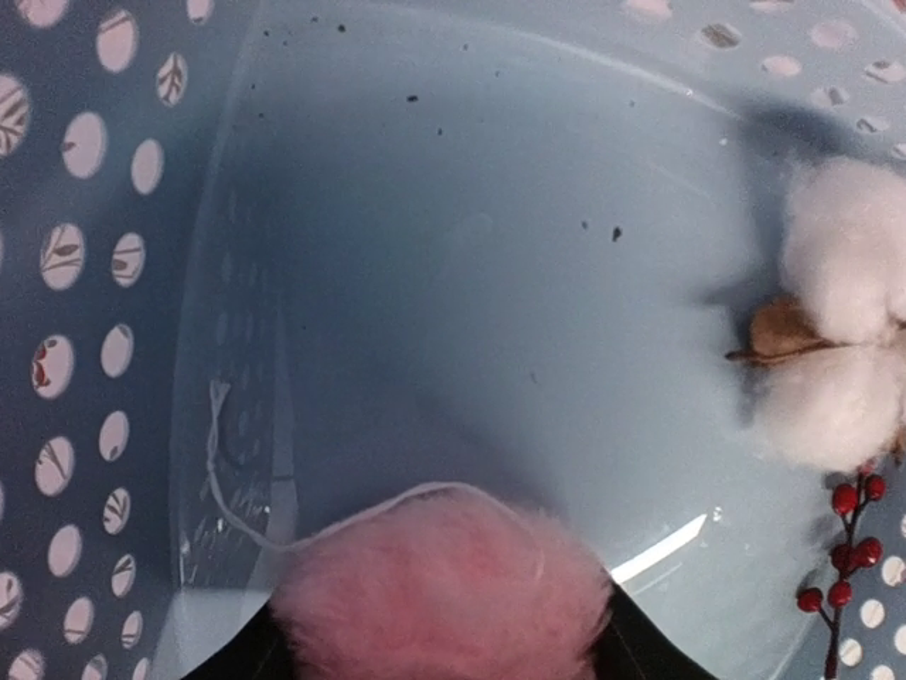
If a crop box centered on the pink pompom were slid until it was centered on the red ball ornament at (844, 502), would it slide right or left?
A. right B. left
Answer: A. right
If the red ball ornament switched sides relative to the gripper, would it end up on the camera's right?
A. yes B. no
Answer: B. no
